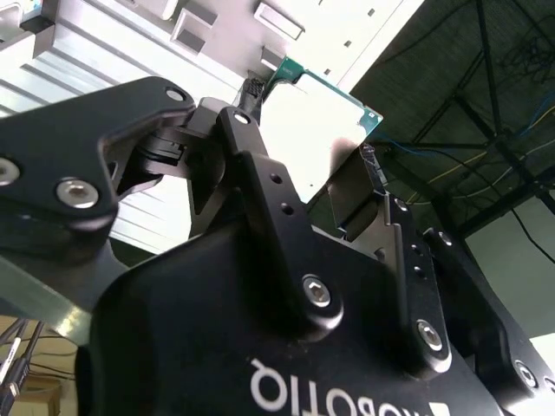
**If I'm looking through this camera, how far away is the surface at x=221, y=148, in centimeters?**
11.2 centimeters.

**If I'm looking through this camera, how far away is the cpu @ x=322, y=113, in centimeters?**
14.7 centimeters.

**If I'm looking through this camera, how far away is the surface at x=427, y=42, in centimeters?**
115.6 centimeters.

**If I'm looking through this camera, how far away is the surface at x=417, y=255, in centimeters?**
10.2 centimeters.

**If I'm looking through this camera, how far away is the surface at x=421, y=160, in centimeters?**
147.1 centimeters.

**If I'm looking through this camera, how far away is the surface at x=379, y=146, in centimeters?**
142.4 centimeters.

